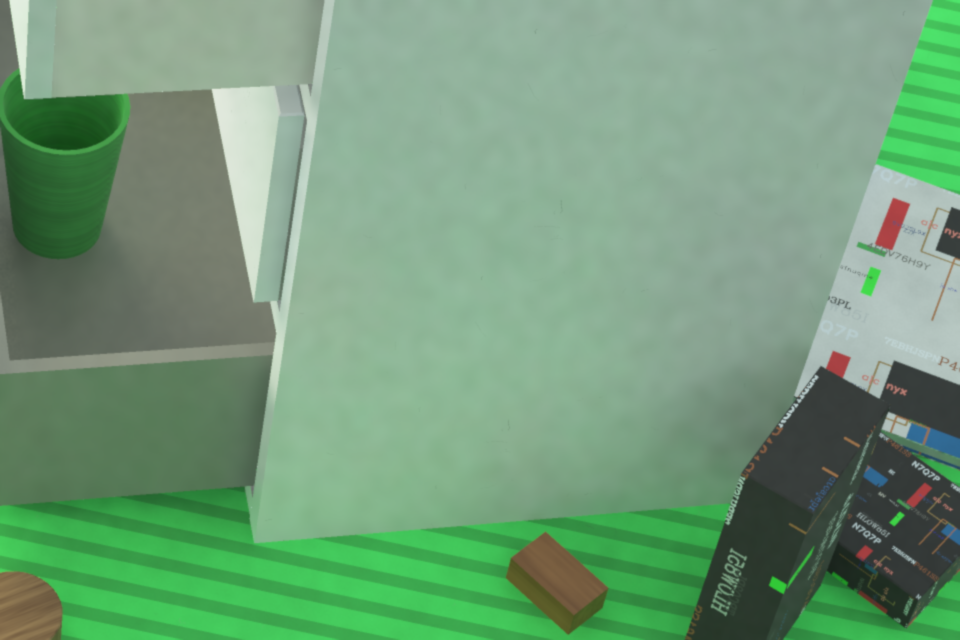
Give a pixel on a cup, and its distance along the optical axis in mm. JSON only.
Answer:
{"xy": [60, 166], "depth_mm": 1729}

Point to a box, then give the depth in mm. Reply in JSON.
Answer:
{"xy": [789, 513], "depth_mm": 1594}

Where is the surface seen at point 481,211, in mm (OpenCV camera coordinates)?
(1, -51, 1543)

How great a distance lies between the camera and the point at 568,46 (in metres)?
1.46

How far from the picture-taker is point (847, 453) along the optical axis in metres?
1.61

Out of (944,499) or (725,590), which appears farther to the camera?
(944,499)

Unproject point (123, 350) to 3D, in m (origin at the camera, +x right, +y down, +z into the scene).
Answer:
(-0.193, 0.017, 1.770)

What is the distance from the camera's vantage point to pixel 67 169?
1.73 meters

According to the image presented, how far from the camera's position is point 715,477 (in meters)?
1.76

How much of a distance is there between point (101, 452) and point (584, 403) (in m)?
0.25

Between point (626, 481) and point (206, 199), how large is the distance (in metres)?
0.29

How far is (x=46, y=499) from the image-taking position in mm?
1703

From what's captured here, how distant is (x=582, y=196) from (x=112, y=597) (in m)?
0.34

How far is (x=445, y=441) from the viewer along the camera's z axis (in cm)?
168.7

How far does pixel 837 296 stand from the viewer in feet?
6.16

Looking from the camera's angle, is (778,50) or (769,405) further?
(769,405)

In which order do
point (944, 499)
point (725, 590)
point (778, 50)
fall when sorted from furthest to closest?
point (944, 499)
point (725, 590)
point (778, 50)

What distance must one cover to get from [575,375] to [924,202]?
14.06 inches

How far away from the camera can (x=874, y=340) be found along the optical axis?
6.101 ft
